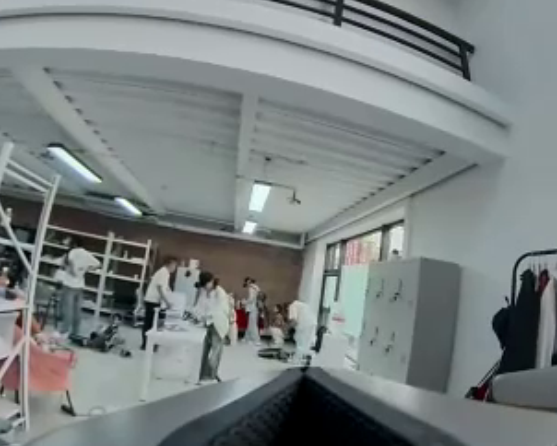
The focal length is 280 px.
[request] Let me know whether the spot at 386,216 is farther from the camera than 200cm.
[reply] Yes.
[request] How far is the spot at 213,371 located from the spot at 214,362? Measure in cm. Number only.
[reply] 12.5
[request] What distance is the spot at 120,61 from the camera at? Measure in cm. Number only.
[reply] 150.0
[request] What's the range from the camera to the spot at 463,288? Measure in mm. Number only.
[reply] 1965
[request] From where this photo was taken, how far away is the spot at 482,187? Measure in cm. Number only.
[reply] 196.3
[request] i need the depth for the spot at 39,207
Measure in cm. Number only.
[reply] 493.5
